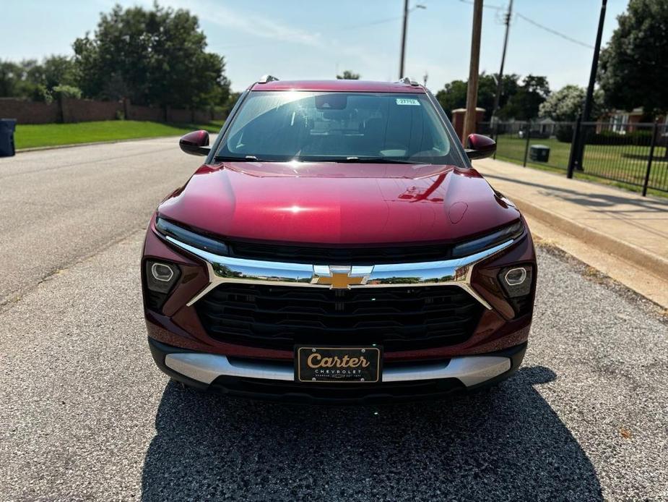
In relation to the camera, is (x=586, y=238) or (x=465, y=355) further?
(x=586, y=238)

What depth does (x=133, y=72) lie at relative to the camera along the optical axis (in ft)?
194

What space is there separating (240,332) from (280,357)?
0.20m

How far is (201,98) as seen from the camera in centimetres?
6569

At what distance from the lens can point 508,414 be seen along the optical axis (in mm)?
2854

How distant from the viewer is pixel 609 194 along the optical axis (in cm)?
1040

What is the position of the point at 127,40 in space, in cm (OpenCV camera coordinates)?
(-2296, -2341, 5953)

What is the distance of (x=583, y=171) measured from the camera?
14.4m

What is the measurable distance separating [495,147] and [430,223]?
2097 mm

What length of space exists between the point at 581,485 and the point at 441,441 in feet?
2.06

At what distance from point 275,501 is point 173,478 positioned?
468 millimetres

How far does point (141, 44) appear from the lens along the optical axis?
196 ft

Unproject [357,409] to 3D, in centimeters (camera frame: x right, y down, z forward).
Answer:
(12, 85, 288)

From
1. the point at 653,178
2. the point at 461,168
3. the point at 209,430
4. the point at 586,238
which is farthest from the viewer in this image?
the point at 653,178

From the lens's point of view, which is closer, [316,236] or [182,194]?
[316,236]

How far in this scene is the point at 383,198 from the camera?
8.30 feet

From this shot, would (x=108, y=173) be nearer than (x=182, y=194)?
No

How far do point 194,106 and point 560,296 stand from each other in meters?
69.1

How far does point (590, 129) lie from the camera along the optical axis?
1327 centimetres

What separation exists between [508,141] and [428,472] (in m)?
19.3

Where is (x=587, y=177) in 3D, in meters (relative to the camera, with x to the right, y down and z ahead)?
(6.47, -1.87, 13.66)

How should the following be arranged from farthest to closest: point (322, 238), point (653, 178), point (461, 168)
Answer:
point (653, 178) → point (461, 168) → point (322, 238)

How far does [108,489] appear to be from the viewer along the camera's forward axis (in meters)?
2.23
